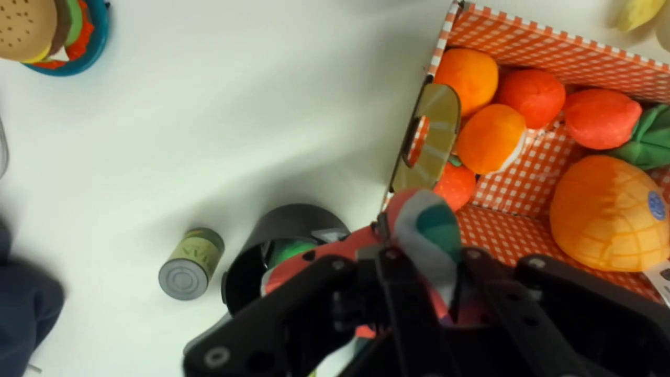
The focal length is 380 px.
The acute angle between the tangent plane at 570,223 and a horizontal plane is 81°.
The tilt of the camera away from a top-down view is 21°.
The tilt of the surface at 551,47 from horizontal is 77°.
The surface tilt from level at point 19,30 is 34°.
